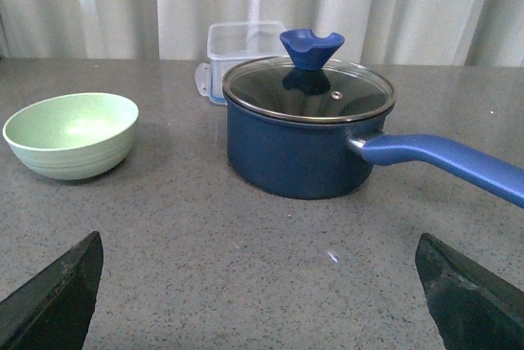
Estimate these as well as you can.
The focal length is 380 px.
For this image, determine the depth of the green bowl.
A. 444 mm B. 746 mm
A.
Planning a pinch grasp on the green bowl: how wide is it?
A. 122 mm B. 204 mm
A.
